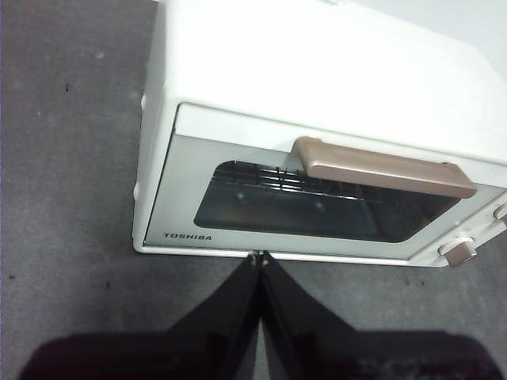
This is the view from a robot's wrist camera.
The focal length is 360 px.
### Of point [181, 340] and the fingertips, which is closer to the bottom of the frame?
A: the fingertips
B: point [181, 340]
B

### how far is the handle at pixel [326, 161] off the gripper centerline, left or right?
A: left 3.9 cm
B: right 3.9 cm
B

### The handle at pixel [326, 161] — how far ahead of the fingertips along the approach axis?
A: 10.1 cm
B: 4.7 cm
A

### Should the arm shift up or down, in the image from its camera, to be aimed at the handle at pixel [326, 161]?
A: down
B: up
B

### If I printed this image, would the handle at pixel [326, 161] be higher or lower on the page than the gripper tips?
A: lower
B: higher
B

